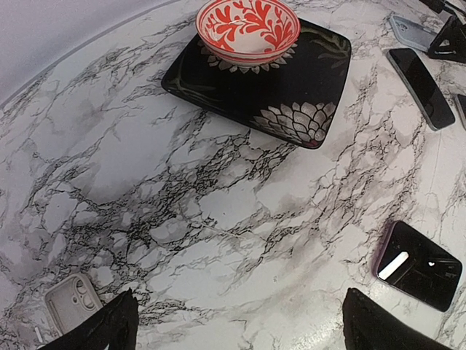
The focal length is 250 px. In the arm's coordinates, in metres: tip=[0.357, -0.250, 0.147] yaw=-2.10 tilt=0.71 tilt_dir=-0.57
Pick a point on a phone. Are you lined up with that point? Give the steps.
Phone: at (413, 264)
Where the gripper would land, going straight down: (235, 274)
Error right in the image ≈ 0.200 m
Error up in the image ≈ -0.009 m, after correcting for the viewing angle (in raw pixels, the point is above the landing spot)
Image right, in the arm's axes = (cos(yaw), sin(yaw)) = (cos(-2.10), sin(-2.10)) = (-0.505, -0.863)
Image up, in the arm's axes = (-sin(yaw), cos(yaw)) = (0.863, -0.505)
Move = error right × image right + error up × image up = 0.200 × (-0.505, -0.863) + (-0.009) × (0.863, -0.505) = (-0.109, -0.168) m
New position = tip + move = (0.357, -0.250) + (-0.109, -0.168) = (0.248, -0.418) m
Distance to move = √((-0.109)² + (-0.168)²) = 0.200 m
Lined up (within 0.02 m)? 0.200 ≥ 0.02, so no
